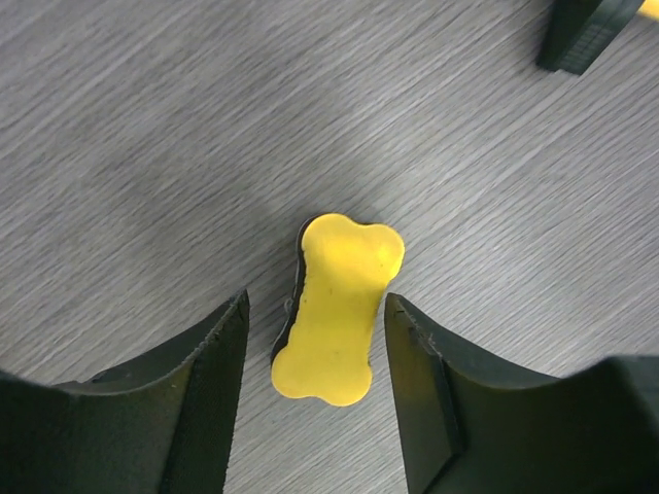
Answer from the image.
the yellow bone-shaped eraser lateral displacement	7mm to the right
